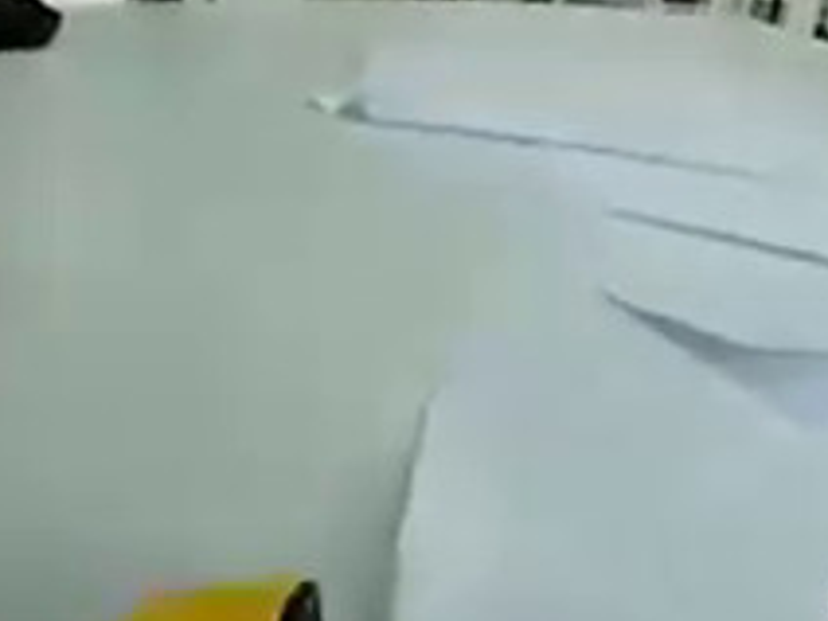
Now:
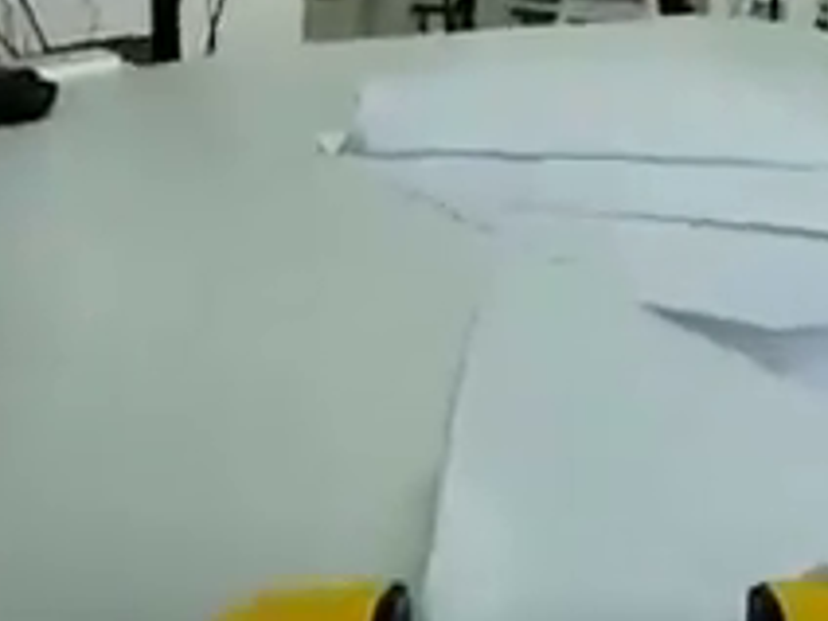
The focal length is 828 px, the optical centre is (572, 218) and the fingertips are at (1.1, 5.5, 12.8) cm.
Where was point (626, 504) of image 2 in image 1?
[596, 505]
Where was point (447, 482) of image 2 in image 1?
[422, 467]
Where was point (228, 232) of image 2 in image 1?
[223, 188]
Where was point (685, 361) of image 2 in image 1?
[663, 370]
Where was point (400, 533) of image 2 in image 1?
[370, 513]
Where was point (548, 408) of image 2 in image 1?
[526, 402]
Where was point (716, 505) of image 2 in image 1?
[683, 515]
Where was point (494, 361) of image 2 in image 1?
[476, 349]
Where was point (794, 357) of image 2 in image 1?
[768, 377]
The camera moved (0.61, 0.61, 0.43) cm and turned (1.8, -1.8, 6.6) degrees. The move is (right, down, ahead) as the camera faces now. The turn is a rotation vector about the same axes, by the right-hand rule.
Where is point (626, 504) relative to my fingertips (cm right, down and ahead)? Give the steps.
In image 1: (596, 505)
Lens distortion: small
Corrected for the turn = (596, 505) rotated by (-1.8, 1.8, -6.6) degrees = (657, 529)
Disparity in x = 657 − 626 = 31 px
Pixels from centre = 657 − 572 = 85 px
Depth = (focal length × move right − pixels from centre × move ahead) ÷ disparity = (828 × 0.61 − 85 × 0.43) ÷ 31 = (505.08 − 36.55) ÷ 31 = 468.53 ÷ 31 = 15.1 cm
Right of the camera ≈ 1.0 cm
Down from the camera ≈ 5.5 cm
Offset = (right, down, depth) − fingertips = (1.0, 5.5, 15.1) − (1.1, 5.5, 12.8) = (-0.1, 0.0, 2.3) cm
Between the fingers? no
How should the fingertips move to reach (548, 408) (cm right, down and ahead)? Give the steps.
In image 1: (526, 402)
Lens distortion: small
Corrected for the turn = (526, 402) rotated by (-1.8, 1.8, -6.6) degrees = (575, 432)
Disparity in x = 575 − 548 = 27 px
Pixels from centre = 575 − 572 = 3 px
Depth = (focal length × move right − pixels from centre × move ahead) ÷ disparity = (828 × 0.61 − 3 × 0.43) ÷ 27 = (505.08 − 1.29) ÷ 27 = 503.79 ÷ 27 = 18.7 cm
Right of the camera = (x − centre x) × depth ÷ focal length = (548 − 572) × 18.7 ÷ 828 = -0.5 cm
Down from the camera = (y − centre y) × depth ÷ focal length = (408 − 218) × 18.7 ÷ 828 = 4.3 cm
Offset = (right, down, depth) − fingertips = (-0.5, 4.3, 18.7) − (1.1, 5.5, 12.8) = (-1.6, -1.2, 5.9) cm
Between the fingers? no
